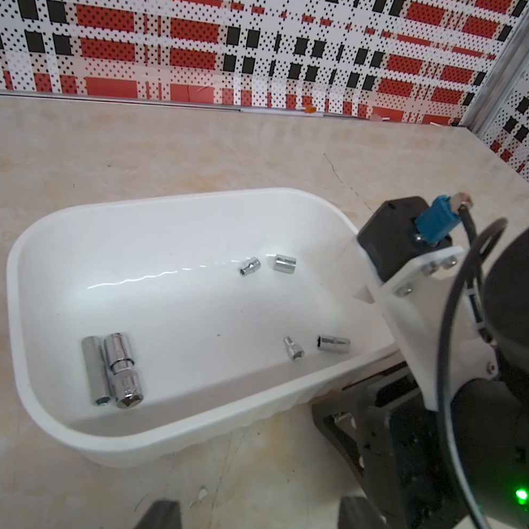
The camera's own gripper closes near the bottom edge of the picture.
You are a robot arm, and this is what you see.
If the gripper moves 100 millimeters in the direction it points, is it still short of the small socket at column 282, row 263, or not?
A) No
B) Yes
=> B
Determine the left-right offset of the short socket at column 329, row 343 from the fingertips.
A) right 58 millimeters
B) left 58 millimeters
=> A
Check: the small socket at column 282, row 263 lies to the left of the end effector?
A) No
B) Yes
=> A
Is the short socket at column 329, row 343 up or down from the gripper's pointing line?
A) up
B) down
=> B
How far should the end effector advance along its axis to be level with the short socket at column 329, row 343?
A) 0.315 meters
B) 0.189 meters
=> B
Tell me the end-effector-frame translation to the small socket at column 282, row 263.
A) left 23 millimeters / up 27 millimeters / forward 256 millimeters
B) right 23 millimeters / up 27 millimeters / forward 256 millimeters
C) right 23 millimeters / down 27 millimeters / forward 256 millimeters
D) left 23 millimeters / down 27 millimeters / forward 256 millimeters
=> C
